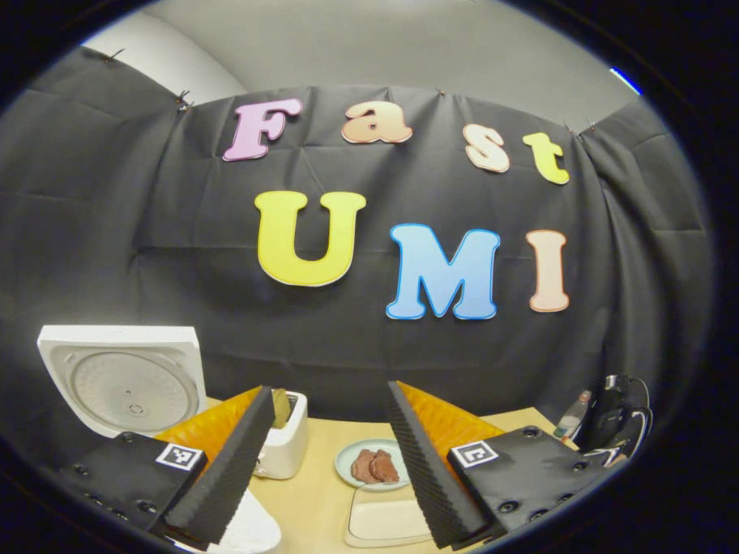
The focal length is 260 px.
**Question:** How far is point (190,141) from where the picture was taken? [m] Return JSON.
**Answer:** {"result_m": 0.772}

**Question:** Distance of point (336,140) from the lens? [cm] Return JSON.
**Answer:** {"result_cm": 80.1}

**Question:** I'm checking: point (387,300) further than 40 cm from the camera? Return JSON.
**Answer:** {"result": true}

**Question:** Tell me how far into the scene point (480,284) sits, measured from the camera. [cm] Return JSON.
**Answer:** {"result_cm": 79.0}

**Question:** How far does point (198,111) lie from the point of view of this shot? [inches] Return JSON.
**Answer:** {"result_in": 30.7}

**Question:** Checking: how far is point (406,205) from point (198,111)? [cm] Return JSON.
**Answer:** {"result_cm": 109.7}

